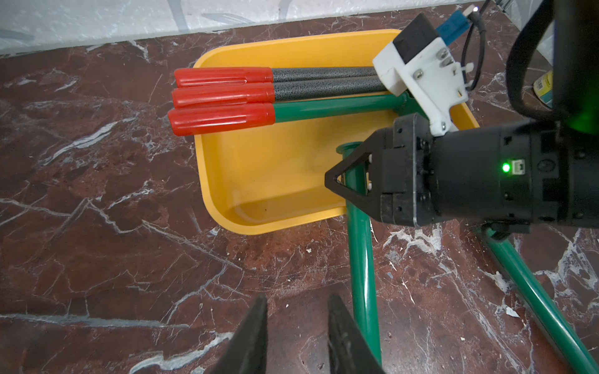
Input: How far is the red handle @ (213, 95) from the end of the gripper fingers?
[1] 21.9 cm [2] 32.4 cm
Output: 1
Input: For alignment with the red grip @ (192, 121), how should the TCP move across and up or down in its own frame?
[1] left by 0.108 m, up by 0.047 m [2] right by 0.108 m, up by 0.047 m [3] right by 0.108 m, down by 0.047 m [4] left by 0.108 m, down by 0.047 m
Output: 1
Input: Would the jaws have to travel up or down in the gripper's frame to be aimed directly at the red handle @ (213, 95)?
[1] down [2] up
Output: 2
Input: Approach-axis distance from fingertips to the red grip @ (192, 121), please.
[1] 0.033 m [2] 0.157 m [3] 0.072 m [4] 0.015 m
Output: 2
